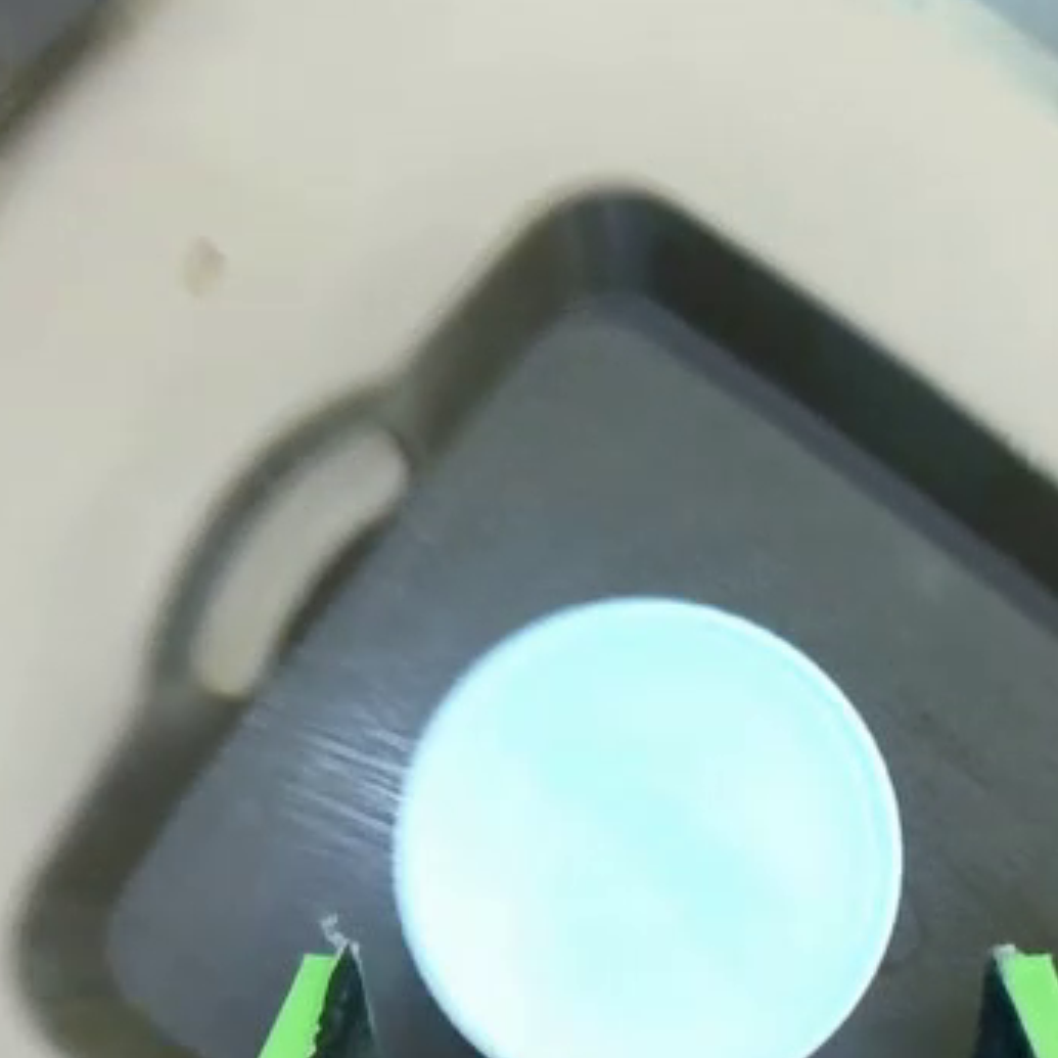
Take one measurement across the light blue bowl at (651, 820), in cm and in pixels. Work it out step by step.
True span ≈ 11.3 cm
Edge pixels: (397, 855), (900, 855)
Span in the image = 900 - 397 = 503 px
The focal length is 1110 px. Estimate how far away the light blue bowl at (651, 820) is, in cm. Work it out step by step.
Depth = focal length * true span / span in the image = 1110 * 11.3 / 503 = 24.9 cm
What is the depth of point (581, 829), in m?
0.24
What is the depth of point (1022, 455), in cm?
30.4
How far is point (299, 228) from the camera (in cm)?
31.1
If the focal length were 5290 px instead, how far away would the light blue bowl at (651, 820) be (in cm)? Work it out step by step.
Depth = focal length * true span / span in the image = 5290 * 11.3 / 503 = 118.8 cm
